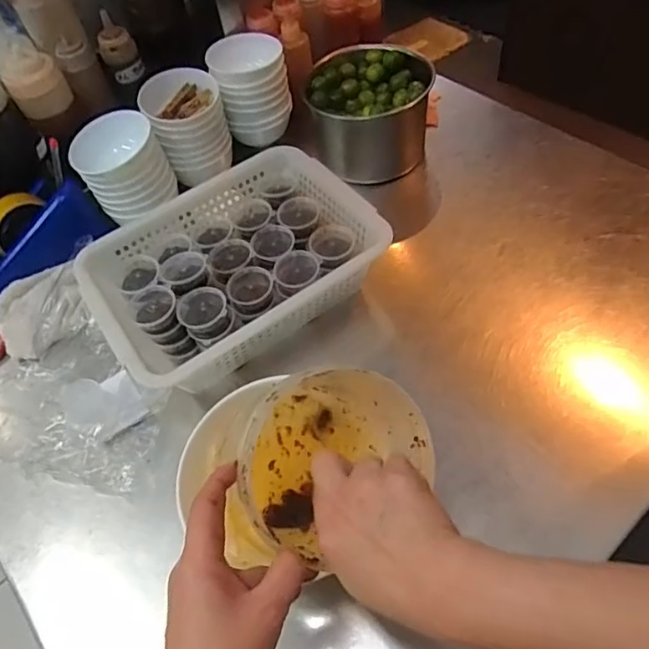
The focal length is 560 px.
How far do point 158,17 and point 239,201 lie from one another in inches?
12.49

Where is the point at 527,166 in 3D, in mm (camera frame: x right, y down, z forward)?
(281, -218, 772)

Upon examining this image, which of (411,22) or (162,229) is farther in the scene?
(411,22)

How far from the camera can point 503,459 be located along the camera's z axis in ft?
1.80

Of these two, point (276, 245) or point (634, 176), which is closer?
point (276, 245)

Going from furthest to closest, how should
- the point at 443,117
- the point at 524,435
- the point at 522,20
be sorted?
the point at 522,20 → the point at 443,117 → the point at 524,435

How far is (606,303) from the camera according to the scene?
2.077ft

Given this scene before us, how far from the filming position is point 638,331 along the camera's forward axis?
607mm

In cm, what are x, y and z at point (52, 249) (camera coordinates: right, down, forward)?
(-35.6, -9.8, 72.8)

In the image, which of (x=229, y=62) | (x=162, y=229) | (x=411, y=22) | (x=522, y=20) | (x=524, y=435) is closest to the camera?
(x=524, y=435)

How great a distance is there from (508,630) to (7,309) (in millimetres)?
663

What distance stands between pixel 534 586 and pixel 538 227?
53.9 centimetres

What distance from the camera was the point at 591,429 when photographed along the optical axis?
1.787ft

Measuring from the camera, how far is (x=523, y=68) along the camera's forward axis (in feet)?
7.20

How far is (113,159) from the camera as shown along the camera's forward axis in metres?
0.72

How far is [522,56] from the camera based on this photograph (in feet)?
7.12

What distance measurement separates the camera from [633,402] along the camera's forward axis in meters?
0.55

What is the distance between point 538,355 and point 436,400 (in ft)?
0.40

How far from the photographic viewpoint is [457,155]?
802 millimetres

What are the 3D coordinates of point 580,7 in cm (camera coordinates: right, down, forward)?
(86.2, -107.0, 187.8)

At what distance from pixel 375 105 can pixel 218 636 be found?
657 millimetres

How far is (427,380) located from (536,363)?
117 mm

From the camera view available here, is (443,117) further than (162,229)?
Yes
